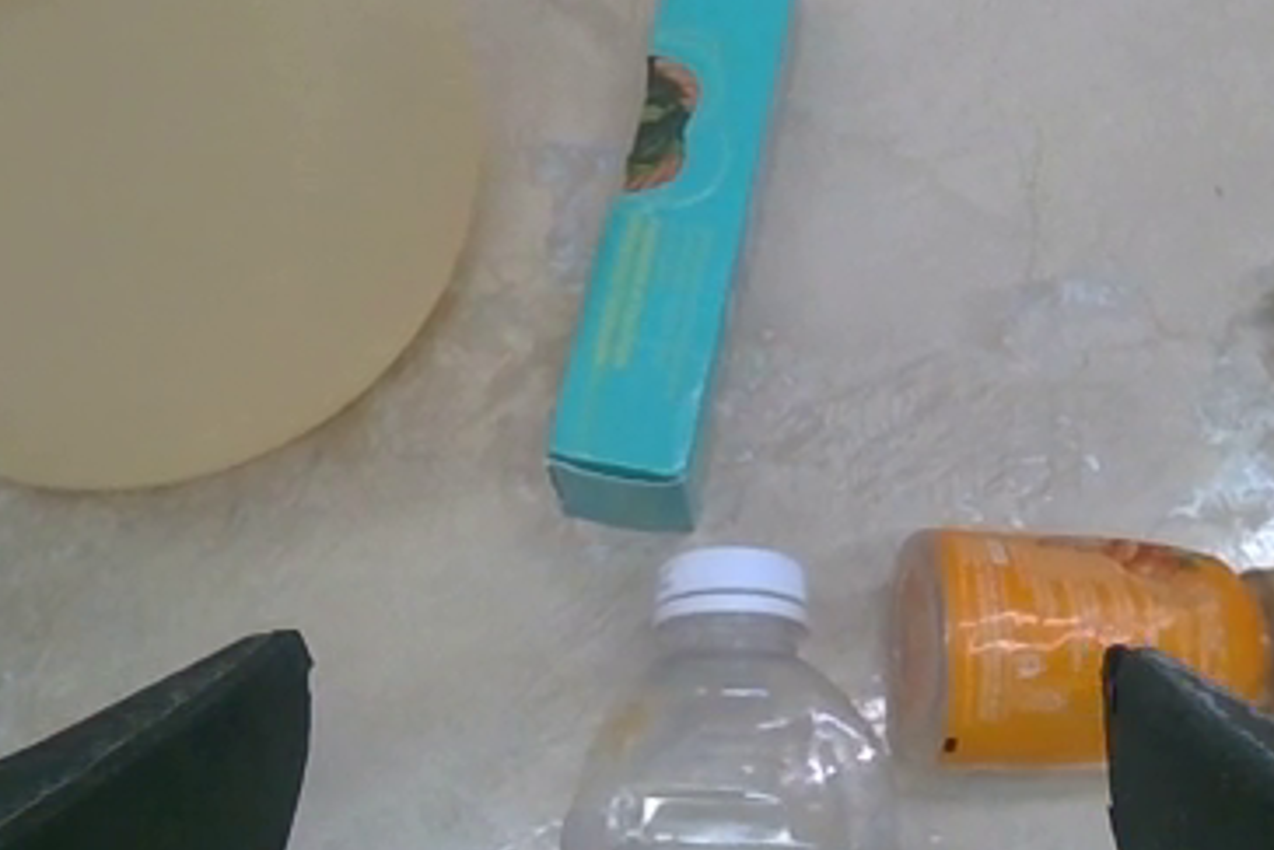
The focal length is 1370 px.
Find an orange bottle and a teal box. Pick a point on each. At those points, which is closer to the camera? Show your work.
Orange bottle: pixel (1006, 617), depth ≈ 33.6 cm
Teal box: pixel (656, 309), depth ≈ 38.0 cm
Compare the depths: 33.6 < 38.0
Closer to the camera: orange bottle
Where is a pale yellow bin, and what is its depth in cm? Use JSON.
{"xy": [57, 117], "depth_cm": 24.0}
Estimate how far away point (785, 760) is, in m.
0.317
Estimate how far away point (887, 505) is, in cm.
41.2
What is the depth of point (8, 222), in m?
0.257
